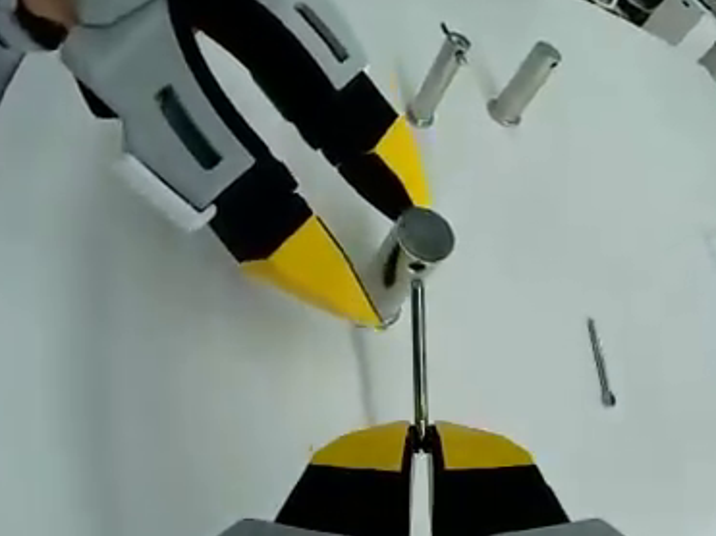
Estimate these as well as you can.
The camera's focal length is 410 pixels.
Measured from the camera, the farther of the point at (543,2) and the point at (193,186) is the point at (543,2).
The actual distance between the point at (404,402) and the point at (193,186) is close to 120 millimetres.
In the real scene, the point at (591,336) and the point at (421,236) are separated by 146 millimetres, point to point.
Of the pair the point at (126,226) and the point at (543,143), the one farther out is the point at (543,143).
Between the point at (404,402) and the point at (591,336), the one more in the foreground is the point at (404,402).
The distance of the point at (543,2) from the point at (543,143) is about 314 millimetres.
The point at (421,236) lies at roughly 126 millimetres from the camera.
